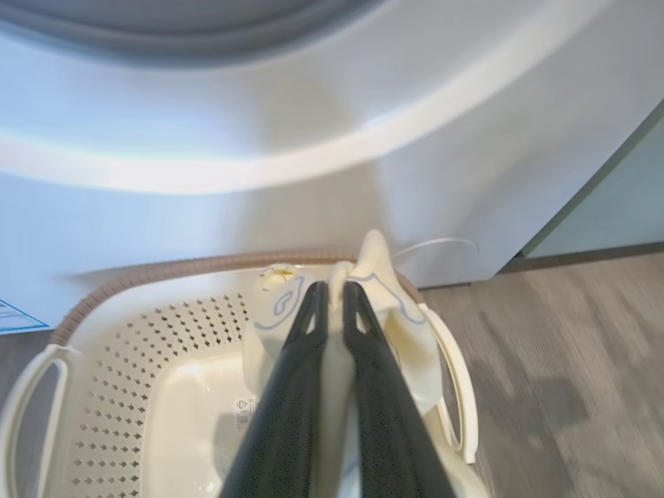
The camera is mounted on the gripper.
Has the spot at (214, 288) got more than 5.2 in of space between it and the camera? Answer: yes
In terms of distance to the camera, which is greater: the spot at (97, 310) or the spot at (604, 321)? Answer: spot at (604, 321)
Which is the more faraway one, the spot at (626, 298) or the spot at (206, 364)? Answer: spot at (626, 298)
